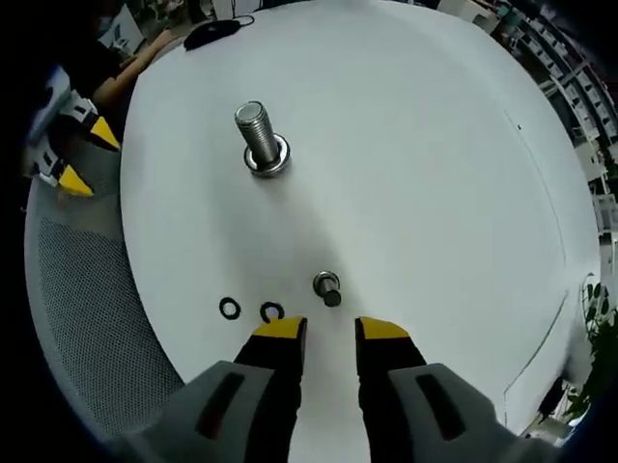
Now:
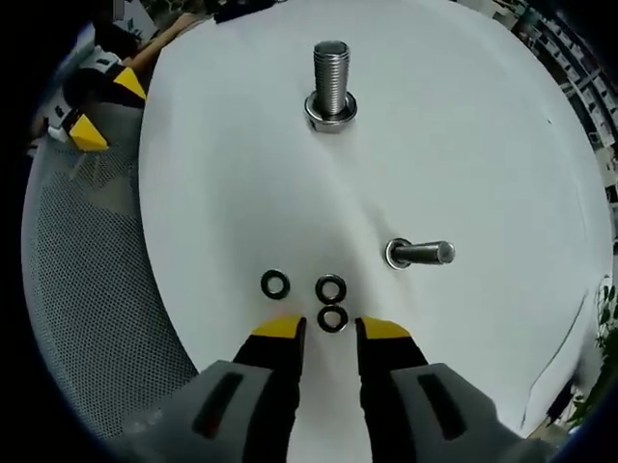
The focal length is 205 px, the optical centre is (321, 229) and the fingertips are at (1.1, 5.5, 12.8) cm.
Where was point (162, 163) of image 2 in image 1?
[140, 202]
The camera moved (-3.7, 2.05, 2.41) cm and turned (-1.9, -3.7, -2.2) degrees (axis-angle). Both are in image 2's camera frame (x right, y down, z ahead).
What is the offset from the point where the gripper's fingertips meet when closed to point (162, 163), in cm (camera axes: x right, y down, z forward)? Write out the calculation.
Match in image 1: (140, 202)
Lens distortion: too large to triangulate
Depth ≈ 14.2 cm
Right of the camera ≈ -15.1 cm
Down from the camera ≈ -6.3 cm
Offset = (right, down, depth) - fingertips = (-15.1, -6.3, 14.2) - (1.1, 5.5, 12.8) = (-16.2, -11.8, 1.4) cm
Between the fingers? no
